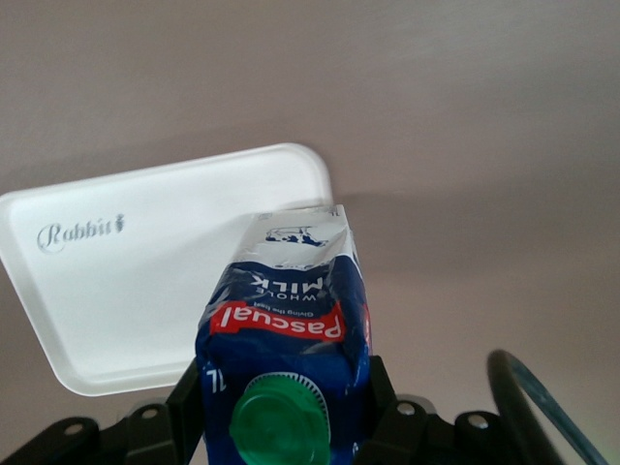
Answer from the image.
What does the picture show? A black gripper holds a carton with a green cap, seen from above, near a shallow white tray on a plain greyish-brown surface.
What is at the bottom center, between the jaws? A carton of milk
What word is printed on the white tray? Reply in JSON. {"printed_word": "Rabbit"}
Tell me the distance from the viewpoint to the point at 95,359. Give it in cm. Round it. 38
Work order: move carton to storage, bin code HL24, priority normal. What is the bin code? The bin code is HL24.
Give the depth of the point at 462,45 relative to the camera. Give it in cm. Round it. 30
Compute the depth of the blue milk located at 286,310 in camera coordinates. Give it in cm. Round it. 15
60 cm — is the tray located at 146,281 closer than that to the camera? yes
